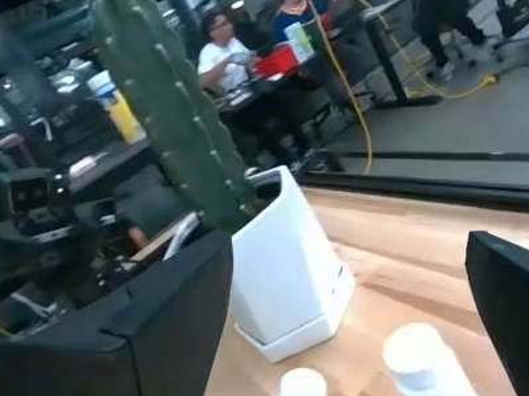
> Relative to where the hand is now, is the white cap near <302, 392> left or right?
left
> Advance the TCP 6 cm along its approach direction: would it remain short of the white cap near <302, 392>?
yes
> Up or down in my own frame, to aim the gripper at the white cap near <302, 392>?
down
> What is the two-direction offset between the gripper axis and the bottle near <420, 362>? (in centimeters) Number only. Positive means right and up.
[5.0, -13.1]
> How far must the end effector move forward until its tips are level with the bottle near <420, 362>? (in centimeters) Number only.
9.5
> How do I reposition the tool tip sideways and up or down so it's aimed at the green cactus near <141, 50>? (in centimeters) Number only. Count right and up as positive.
[-14.9, 2.7]
